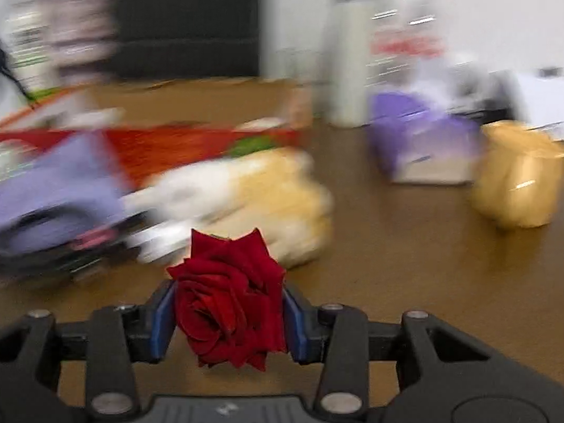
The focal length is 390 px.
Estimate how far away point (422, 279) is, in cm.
24.4
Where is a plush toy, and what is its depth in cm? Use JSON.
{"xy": [267, 191], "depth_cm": 26.5}
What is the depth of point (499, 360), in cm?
5.9
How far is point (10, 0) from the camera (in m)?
0.726
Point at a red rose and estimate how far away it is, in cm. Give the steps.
Position in the image: (228, 285)
Endpoints: (225, 239), (227, 360)
Span in the image = √((227 - 225)² + (360 - 239)²) = 121 px
Physical span ≈ 4.0 cm
Distance from the camera = focal length × physical span / span in the image = 390 × 4.0 / 121 = 12.9 cm
